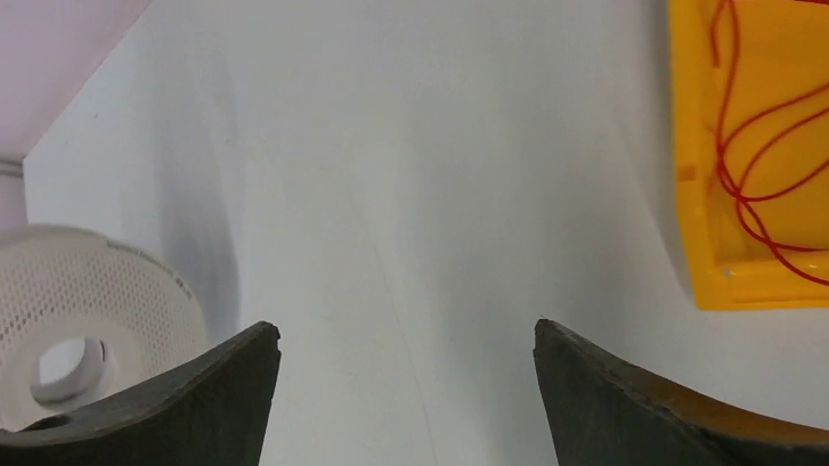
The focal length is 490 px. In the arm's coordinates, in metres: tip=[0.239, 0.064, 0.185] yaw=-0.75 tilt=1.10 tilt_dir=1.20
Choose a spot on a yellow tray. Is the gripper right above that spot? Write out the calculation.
Yellow tray: pixel (804, 40)
Going straight down, the gripper lands at: (580, 325)
Error right in the image ≈ 0.111 m
Error up in the image ≈ 0.138 m
Image right, in the arm's axes = (cos(yaw), sin(yaw)) = (cos(-0.75), sin(-0.75)) = (0.732, -0.682)
Image up, in the arm's axes = (-sin(yaw), cos(yaw)) = (0.682, 0.732)
Move = error right · image right + error up · image up = 0.111 · (0.732, -0.682) + 0.138 · (0.682, 0.732) = (0.175, 0.025) m
New position = tip + move = (0.239, 0.064) + (0.175, 0.025) = (0.414, 0.089) m
Length of the move = √(0.175² + 0.025²) = 0.177 m
Lined up (within 0.02 m)? 0.177 ≥ 0.02, so no
